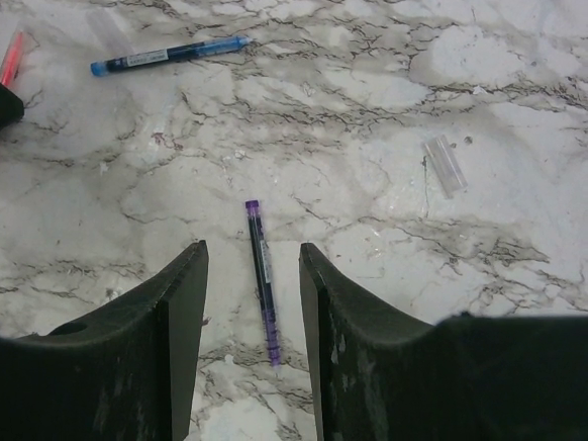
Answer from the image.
Operator: With pixel x growing to the right, is the x of the blue pen at pixel 214,47 minus the x of the red pen at pixel 9,67 positive or negative?
Robot: positive
Operator: Which side, right or left, should the arm veer to avoid clipping the red pen at pixel 9,67?
Robot: right
